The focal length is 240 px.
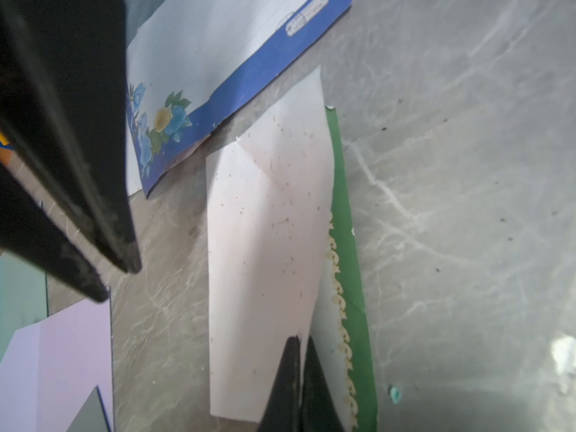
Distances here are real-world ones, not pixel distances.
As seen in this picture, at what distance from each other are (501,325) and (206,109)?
0.164 metres

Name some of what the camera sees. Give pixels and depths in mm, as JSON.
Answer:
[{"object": "blue floral sheet", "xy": [203, 56], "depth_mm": 158}, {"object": "green-bordered letter paper", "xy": [266, 231], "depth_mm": 113}]

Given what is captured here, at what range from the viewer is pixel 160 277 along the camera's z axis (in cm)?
15.0

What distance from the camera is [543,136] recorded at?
2.68 inches

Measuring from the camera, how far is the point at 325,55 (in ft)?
0.364

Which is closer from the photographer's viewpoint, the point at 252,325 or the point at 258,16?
the point at 252,325

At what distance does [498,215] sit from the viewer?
71mm

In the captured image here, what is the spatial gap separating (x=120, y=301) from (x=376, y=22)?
209mm

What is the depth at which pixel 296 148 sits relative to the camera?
4.36 inches

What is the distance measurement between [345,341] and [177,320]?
96 millimetres

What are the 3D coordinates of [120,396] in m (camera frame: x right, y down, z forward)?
(-0.101, 0.102, 0.154)

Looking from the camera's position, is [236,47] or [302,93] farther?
[236,47]

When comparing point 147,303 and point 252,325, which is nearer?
point 252,325

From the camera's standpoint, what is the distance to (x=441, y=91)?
0.275 ft

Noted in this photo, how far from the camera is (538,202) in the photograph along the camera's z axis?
0.220ft

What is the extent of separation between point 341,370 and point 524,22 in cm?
12.7

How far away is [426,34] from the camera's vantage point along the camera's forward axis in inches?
3.50

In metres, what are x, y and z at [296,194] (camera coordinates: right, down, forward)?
(0.004, -0.009, 0.107)
